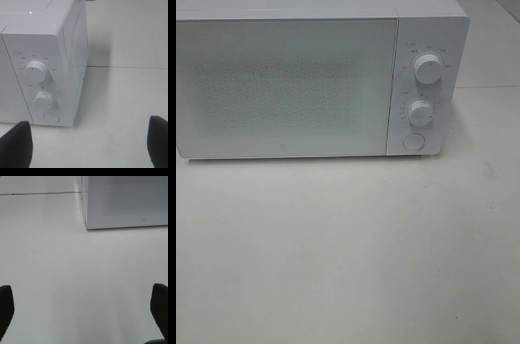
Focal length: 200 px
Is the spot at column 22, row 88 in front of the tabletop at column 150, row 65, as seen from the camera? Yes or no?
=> yes
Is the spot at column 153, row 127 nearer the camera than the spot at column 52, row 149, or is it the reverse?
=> spot at column 153, row 127
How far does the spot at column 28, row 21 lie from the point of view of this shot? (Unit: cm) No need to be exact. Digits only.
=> 30
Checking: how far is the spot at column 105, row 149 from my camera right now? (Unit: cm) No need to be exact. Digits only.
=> 37
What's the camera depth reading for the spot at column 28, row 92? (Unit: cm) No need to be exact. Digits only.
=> 34
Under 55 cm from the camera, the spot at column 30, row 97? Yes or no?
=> yes
